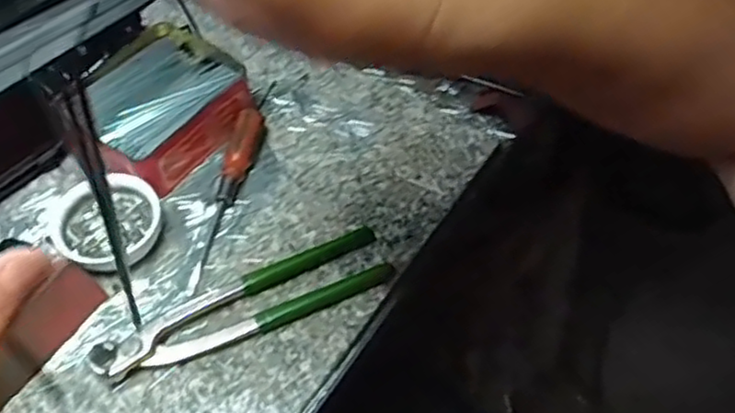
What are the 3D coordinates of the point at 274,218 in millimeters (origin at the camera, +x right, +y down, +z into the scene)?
(-70, 8, 512)

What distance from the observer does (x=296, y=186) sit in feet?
1.742

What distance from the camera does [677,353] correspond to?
83.5 centimetres

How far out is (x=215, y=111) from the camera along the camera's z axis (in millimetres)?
528

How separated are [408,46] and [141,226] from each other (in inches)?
11.84

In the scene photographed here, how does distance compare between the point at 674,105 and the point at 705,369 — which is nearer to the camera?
the point at 674,105

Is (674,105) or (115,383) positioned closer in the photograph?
(674,105)

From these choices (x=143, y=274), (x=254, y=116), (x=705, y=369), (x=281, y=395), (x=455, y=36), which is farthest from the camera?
(x=705, y=369)

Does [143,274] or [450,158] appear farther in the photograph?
[450,158]

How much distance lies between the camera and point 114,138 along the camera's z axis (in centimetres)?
51.2

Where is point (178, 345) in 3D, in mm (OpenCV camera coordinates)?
(-124, 90, 446)

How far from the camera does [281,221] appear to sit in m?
0.511

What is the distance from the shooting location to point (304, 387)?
0.438 meters

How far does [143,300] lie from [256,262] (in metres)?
0.080

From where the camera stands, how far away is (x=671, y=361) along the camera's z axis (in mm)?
841

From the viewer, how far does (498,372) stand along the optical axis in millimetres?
970

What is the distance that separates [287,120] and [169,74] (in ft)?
0.331

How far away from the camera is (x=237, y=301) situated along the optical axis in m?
0.472

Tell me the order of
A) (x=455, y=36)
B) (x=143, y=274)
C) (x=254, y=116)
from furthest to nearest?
(x=254, y=116), (x=143, y=274), (x=455, y=36)

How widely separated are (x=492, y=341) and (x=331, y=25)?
30.88 inches

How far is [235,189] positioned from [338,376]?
0.534 feet

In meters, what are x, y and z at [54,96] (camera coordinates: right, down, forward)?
(-0.249, -0.088, 0.538)

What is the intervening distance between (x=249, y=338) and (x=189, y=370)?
4.3 centimetres
